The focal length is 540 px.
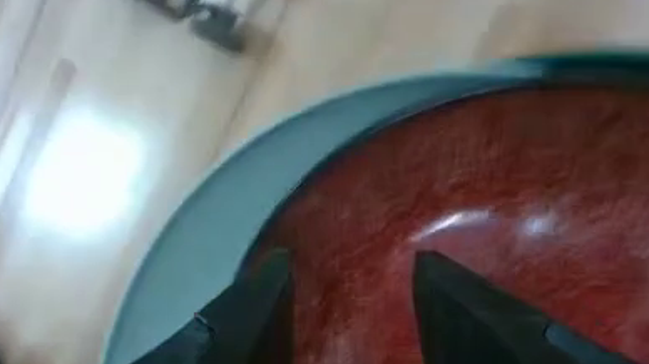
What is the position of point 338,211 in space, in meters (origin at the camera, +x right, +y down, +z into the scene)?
(0.005, 0.010, 0.181)

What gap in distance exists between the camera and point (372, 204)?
179 mm

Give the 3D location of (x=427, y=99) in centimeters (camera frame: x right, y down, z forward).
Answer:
(3.2, -2.6, 17.2)

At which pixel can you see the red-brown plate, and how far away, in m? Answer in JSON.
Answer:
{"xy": [603, 239], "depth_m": 0.161}

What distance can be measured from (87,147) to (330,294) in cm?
22.1

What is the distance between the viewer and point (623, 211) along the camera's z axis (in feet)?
0.519

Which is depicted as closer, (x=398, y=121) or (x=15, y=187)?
(x=398, y=121)

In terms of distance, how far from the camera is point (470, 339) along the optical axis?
0.256 feet

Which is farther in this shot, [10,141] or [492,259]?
[10,141]

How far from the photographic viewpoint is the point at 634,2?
0.193 meters

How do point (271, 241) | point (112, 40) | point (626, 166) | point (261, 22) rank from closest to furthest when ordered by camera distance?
point (626, 166) < point (271, 241) < point (261, 22) < point (112, 40)

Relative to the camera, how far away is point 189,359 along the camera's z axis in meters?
0.063

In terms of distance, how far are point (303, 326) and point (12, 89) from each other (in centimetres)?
32.2

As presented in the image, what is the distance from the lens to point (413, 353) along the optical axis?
175 millimetres

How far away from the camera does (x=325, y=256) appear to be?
182 mm

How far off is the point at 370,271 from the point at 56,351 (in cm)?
24.7

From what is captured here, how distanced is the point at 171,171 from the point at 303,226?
137 mm

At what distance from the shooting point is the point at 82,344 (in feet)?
1.046
